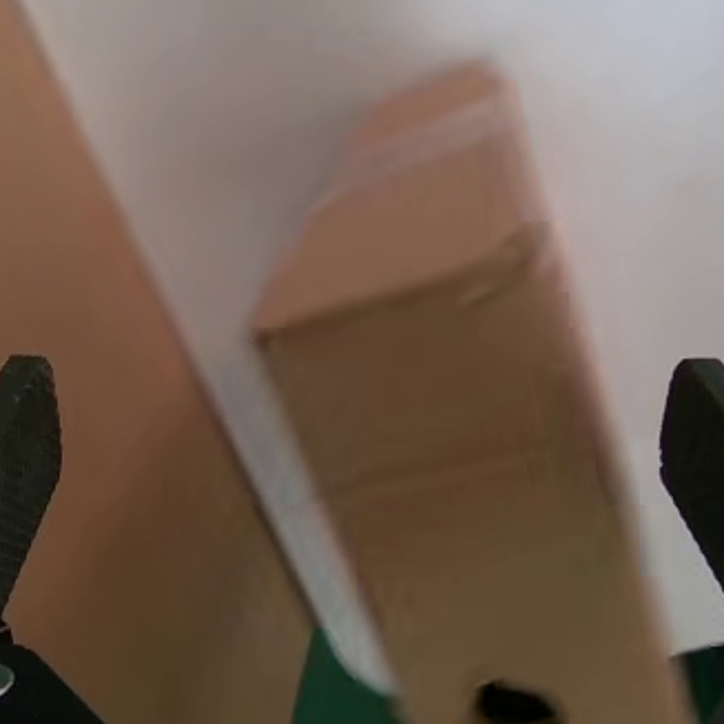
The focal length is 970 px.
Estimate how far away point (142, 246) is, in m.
0.416
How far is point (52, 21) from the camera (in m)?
0.374
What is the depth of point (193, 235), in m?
0.410
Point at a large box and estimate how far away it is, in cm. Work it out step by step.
Position in the image: (417, 333)
Edges: (323, 496), (600, 416)
Apparent size = √((600 - 323)² + (496 - 416)²) = 288 px
Physical size ≈ 4.6 cm
Depth = focal length · physical size / apparent size = 970 · 4.6 / 288 = 15.5 cm
